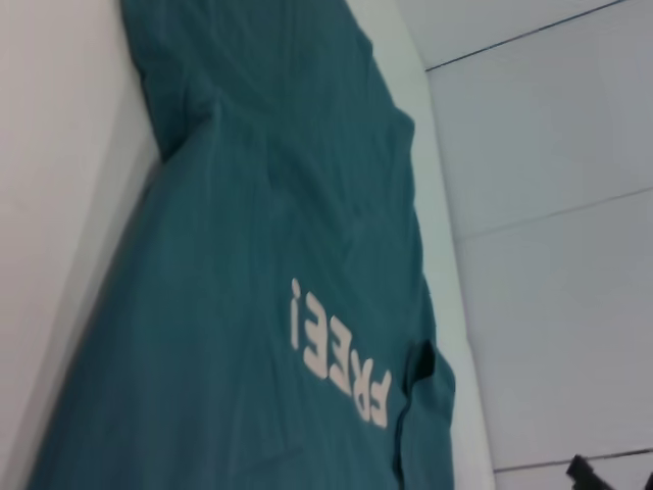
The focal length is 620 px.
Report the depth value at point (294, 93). 0.484 metres
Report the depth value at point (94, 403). 0.206 metres
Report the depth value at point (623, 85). 1.028 metres
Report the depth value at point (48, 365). 0.204 metres
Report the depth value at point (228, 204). 0.325 metres
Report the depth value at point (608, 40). 1.071 metres
